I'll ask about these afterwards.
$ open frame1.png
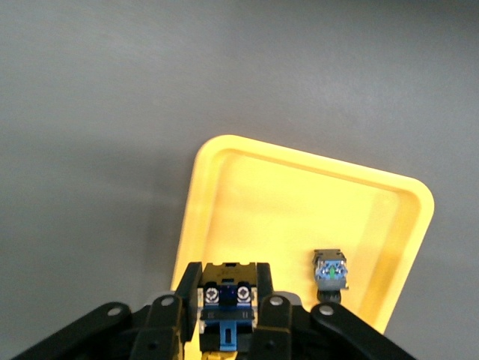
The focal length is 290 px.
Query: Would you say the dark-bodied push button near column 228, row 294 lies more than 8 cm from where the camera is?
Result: Yes.
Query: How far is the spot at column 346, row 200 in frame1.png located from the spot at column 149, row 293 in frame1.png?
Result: 28.6 cm.
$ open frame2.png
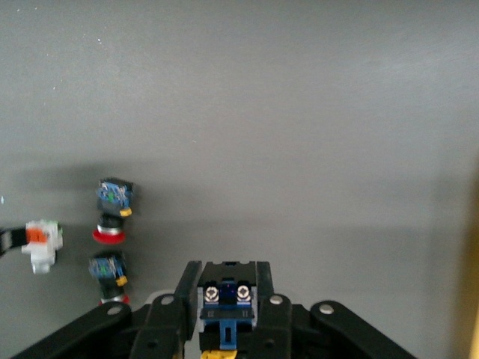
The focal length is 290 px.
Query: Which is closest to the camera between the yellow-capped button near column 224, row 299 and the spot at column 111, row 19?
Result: The yellow-capped button near column 224, row 299.
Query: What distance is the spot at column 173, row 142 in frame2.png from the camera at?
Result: 36.3 cm.
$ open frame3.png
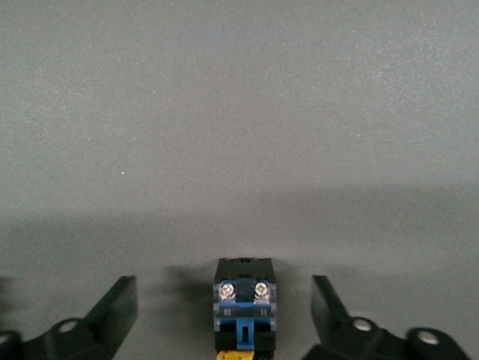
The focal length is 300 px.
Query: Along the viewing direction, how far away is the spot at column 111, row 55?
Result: 16.4 cm.
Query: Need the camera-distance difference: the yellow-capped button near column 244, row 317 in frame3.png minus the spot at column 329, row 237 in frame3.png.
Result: -3.1 cm.
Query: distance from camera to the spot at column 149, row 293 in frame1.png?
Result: 39.3 cm.
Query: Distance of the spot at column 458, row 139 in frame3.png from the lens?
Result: 16.8 cm.
